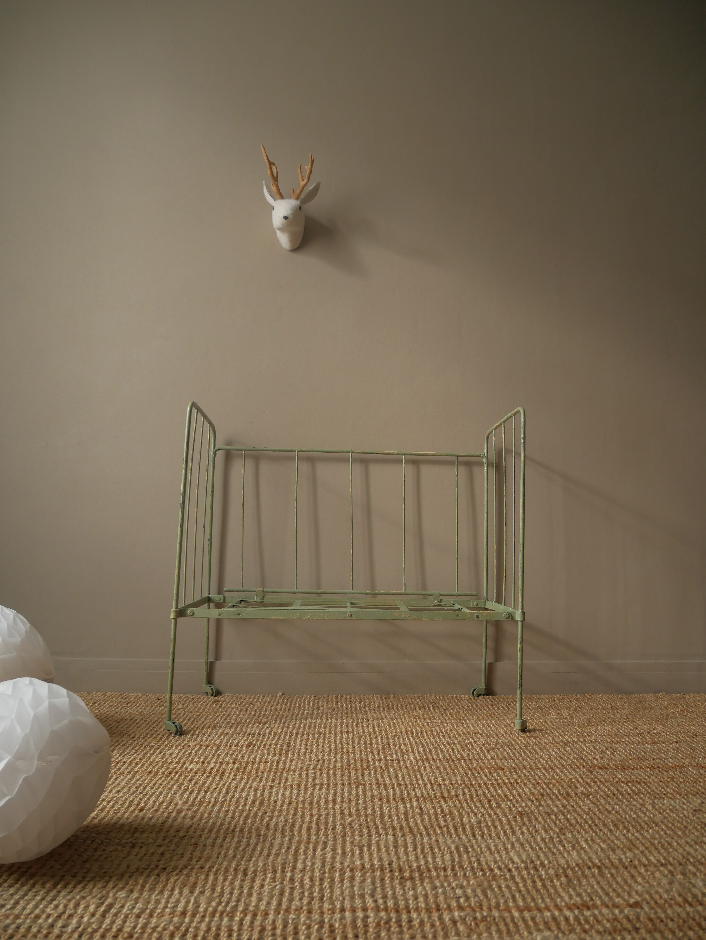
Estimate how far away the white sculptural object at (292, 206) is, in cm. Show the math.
Edges: (263, 145), (291, 250)
Actual size ≈ 27.8 cm
Size in pixels = √((291 − 263)² + (250 − 145)²) = 109 px
Focal length ≈ 710 px
Depth = focal length × actual size ÷ size in pixels = 710 × 27.8 ÷ 109 = 181.1 cm
